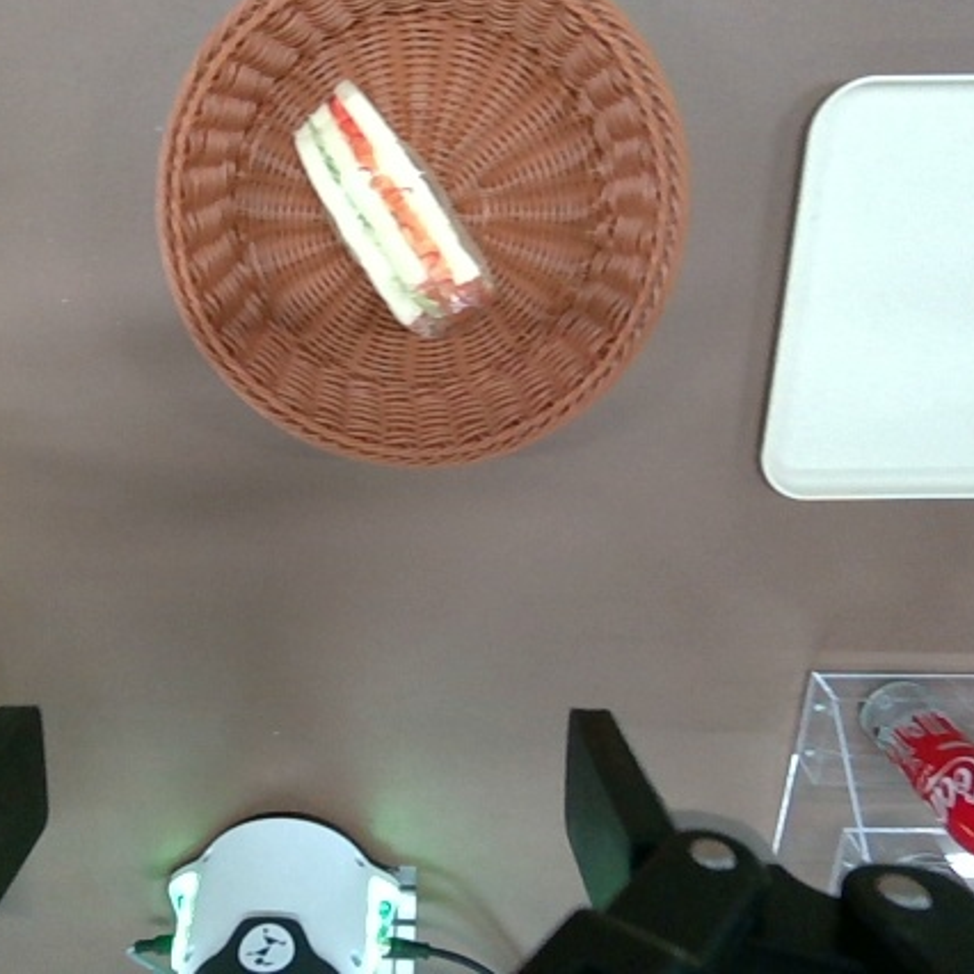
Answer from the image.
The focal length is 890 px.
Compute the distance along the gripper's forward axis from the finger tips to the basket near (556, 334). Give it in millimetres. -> Still 400mm.
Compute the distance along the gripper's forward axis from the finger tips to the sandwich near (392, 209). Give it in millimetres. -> Still 310mm.
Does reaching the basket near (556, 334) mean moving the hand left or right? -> Right, I think.
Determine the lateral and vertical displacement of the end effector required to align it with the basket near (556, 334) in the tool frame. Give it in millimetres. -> Move the gripper 125mm to the right and 50mm up.
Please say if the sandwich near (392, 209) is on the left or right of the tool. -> The sandwich near (392, 209)? right.
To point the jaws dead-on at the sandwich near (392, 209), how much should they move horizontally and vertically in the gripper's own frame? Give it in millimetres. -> Move 20mm to the right and 118mm up.
